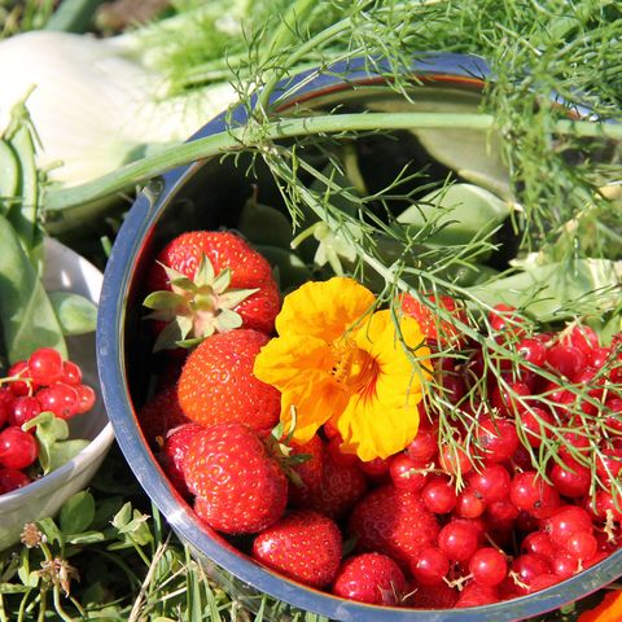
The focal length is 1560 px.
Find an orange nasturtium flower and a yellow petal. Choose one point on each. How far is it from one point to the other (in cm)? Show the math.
Orange nasturtium flower: pixel (346, 368), depth ~ 43.5 cm
Yellow petal: pixel (324, 309), depth ~ 42.5 cm
Gap across the image ~ 1.8 cm
Depth gap = 43.5 - 42.5 = 1.0 cm
Distance = sqrt(gap across the image**2 + depth gap**2) = sqrt(1.8**2 + 1.0**2) = 2.1 cm
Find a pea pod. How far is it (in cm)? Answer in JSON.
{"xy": [26, 192], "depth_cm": 50.1}
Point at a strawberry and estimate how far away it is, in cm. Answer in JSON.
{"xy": [210, 288], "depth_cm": 45.2}
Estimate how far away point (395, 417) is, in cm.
42.6
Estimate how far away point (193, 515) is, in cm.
42.0
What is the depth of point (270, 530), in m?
0.425
